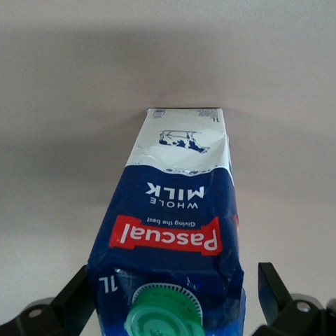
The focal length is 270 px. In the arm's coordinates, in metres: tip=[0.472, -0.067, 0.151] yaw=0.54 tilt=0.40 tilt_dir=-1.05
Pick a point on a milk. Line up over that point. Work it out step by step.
Milk: pixel (174, 209)
Spot straight below the gripper: (185, 155)
Error right in the picture ≈ 0.000 m
Error up in the picture ≈ 0.041 m (as if seen from straight overhead; perspective puts the point's pixel below the landing spot)
Picture right, in the arm's axes = (cos(yaw), sin(yaw)) = (cos(0.54), sin(0.54)) = (0.858, 0.514)
Picture up, in the arm's axes = (-sin(yaw), cos(yaw)) = (-0.514, 0.858)
Move = error right × picture right + error up × picture up = 0.000 × (0.858, 0.514) + 0.041 × (-0.514, 0.858) = (-0.021, 0.035) m
New position = tip + move = (0.472, -0.067) + (-0.021, 0.035) = (0.451, -0.032) m
Distance to move = √((-0.021)² + 0.035²) = 0.041 m
Lined up before the move (within 0.02 m)? 0.041 ≥ 0.02, so no
